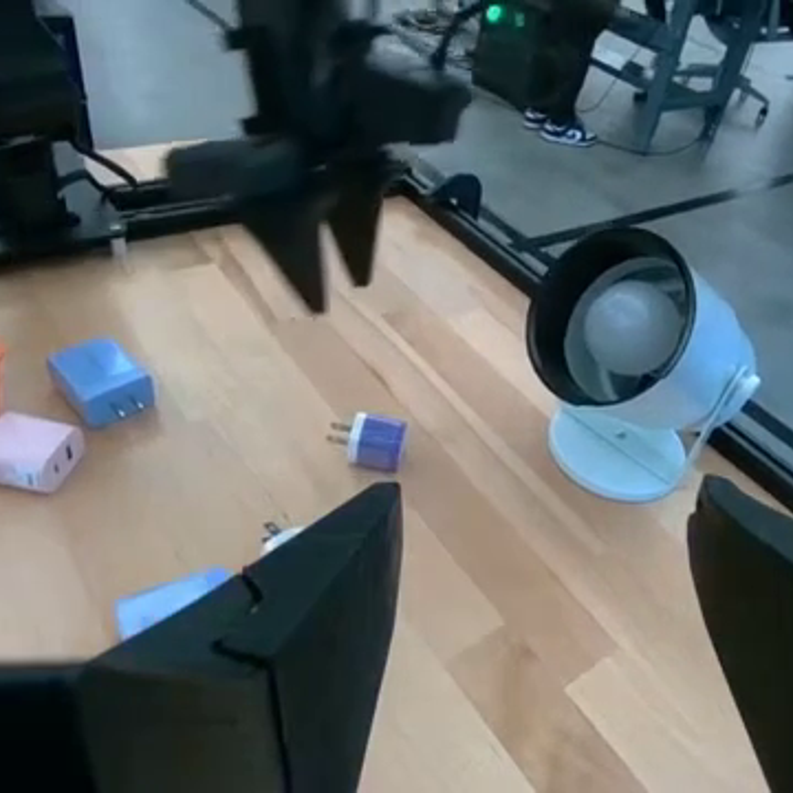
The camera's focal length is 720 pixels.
TCP lateral offset to the blue block near 104,384 = left 261 millimetres
the blue block near 104,384 approach-axis distance ahead of gripper = 342 millimetres
